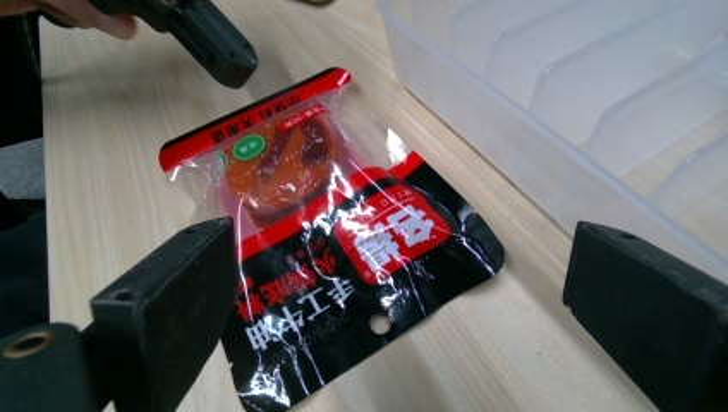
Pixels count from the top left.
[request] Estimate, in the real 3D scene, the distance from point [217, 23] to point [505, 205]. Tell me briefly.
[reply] Straight line: 6.6 inches.
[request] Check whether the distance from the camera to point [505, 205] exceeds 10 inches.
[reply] nope
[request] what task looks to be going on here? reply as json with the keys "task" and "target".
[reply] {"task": "seems to be reaching to pick up a packet from the table", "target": "black and red food packet"}
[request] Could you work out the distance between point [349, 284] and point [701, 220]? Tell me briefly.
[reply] Straight line: 5.7 inches.
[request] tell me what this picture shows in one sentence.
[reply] a black and red food packet with a clear window lies on a light wooden table between dark gripper jaws, next to a clear plastic divided bin, with a hand and another black device at the top left.
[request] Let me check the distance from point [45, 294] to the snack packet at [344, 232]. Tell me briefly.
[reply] Approximately 8.1 inches.
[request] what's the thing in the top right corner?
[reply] a clear plastic bin with dividers
